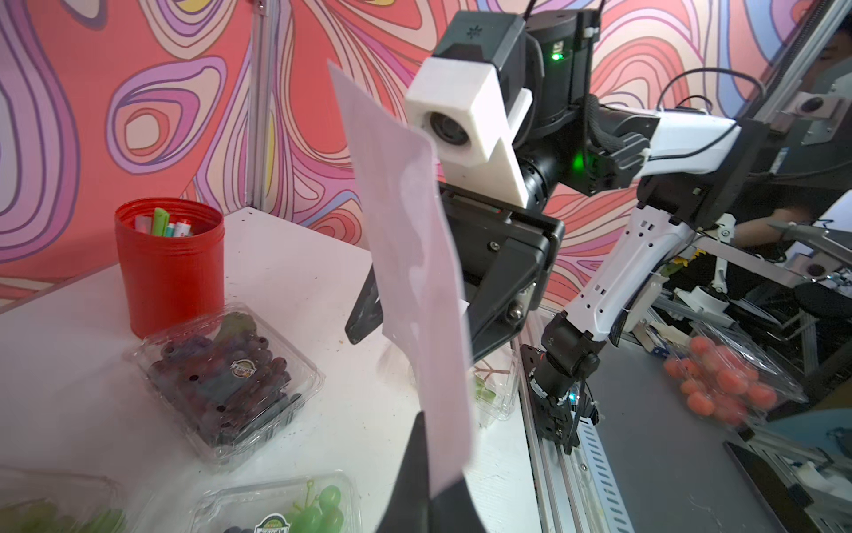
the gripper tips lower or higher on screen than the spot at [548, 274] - lower
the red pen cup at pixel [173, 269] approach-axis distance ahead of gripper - 10.1 in
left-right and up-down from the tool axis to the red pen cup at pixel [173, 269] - left by 12.2 in and down by 3.3 in
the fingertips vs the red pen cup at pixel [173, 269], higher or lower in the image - lower
